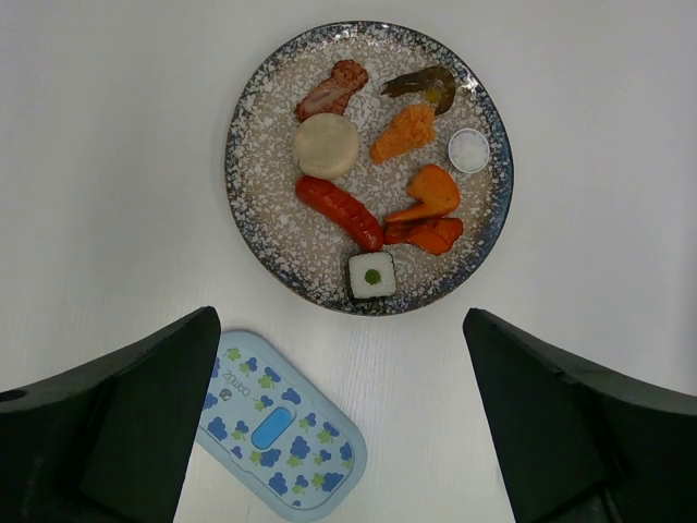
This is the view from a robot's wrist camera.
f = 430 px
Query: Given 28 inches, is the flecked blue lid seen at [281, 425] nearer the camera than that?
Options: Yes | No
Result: Yes
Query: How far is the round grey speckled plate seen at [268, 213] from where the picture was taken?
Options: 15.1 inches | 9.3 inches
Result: 15.1 inches
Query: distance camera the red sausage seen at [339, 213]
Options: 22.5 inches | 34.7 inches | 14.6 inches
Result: 14.6 inches
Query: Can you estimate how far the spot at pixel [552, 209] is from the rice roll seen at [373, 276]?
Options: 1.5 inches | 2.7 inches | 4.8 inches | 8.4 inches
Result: 8.4 inches
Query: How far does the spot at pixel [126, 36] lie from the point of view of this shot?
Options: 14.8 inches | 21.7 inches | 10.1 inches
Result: 14.8 inches
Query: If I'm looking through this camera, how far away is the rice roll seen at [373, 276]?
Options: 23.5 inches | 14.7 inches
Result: 14.7 inches
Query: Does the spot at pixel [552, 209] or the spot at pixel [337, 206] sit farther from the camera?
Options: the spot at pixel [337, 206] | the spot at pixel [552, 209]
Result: the spot at pixel [552, 209]
